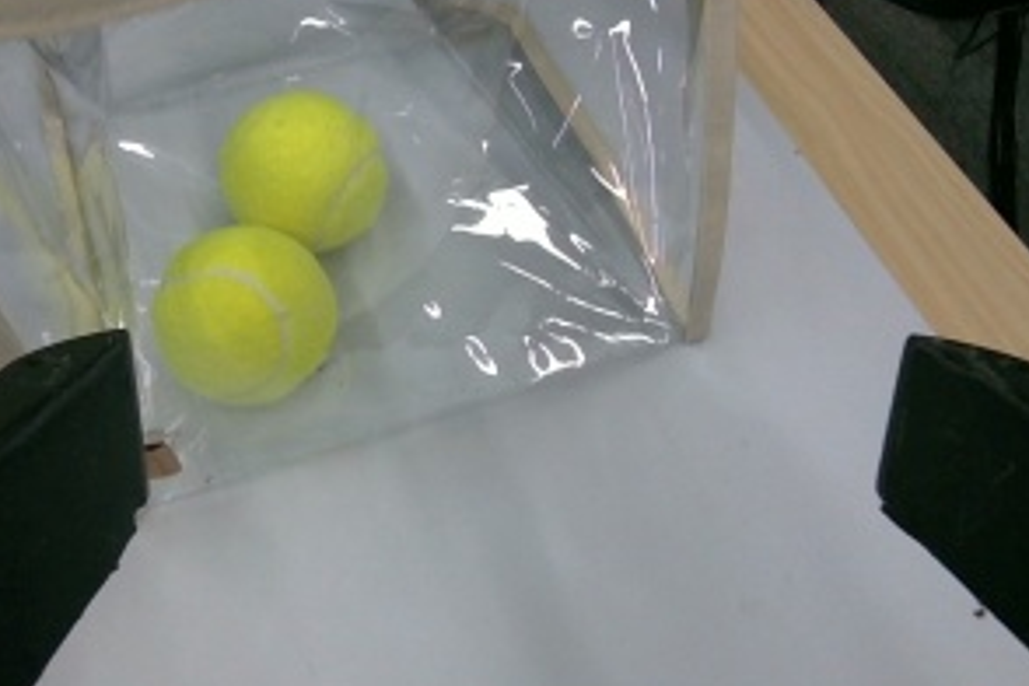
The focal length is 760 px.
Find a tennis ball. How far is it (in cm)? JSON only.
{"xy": [243, 299], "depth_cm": 26.0}
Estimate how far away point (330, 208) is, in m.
0.320
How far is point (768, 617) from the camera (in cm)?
27.9
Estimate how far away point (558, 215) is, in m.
0.358
